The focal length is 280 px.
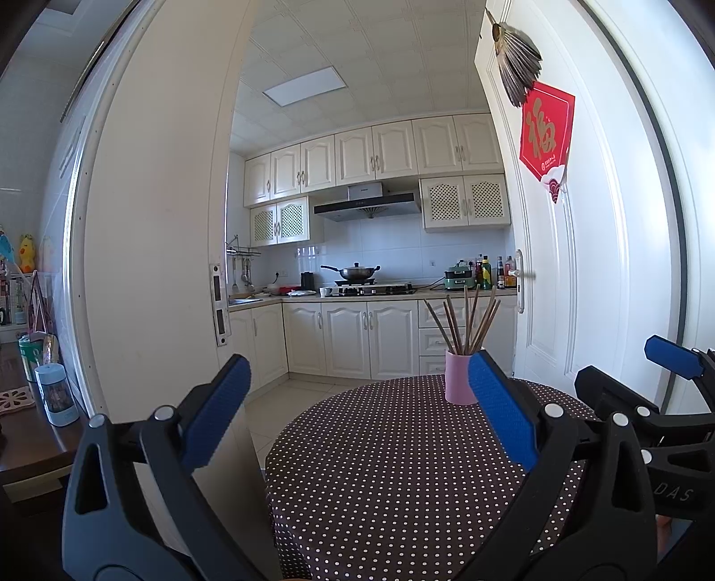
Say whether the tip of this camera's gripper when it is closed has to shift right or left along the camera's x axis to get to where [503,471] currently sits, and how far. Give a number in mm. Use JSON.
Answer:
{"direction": "right", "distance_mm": 190}

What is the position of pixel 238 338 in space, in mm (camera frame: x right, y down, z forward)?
(-855, 448, 1811)

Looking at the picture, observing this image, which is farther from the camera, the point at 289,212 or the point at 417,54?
the point at 289,212

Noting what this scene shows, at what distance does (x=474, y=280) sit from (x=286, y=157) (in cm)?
208.3

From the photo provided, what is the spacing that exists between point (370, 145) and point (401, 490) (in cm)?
242.4

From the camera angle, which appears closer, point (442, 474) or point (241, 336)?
point (442, 474)

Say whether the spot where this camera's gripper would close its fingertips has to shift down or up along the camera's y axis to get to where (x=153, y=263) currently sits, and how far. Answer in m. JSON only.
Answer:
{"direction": "up", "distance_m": 0.052}

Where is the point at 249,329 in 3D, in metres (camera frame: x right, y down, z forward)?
(-0.814, 0.395, 1.929)

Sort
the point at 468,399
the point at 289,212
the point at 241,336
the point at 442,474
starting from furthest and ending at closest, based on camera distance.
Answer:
the point at 289,212 → the point at 241,336 → the point at 468,399 → the point at 442,474

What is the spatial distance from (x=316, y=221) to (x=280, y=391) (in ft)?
5.241

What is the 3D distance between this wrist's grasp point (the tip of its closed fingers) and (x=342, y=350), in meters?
2.157

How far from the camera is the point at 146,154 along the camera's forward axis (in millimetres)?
264

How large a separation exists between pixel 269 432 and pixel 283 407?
0.347 m

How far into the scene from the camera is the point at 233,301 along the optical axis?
2258 mm

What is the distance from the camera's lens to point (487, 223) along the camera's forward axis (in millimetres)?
2060

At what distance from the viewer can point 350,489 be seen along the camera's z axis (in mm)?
271

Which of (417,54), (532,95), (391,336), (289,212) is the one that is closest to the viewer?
(532,95)

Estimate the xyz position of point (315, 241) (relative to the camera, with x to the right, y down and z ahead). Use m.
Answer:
(-0.421, -0.339, 2.676)

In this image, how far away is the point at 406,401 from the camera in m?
0.523

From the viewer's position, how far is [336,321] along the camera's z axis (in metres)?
2.213

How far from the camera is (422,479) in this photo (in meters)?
0.278

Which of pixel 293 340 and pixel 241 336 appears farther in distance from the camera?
pixel 293 340

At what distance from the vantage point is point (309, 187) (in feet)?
7.967

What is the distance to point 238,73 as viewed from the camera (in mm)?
437

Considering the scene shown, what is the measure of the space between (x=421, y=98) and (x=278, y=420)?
2561 millimetres

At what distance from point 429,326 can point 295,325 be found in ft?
3.710

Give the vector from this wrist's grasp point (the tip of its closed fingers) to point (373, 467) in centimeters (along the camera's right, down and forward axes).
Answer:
(2.1, 23.0, 18.6)
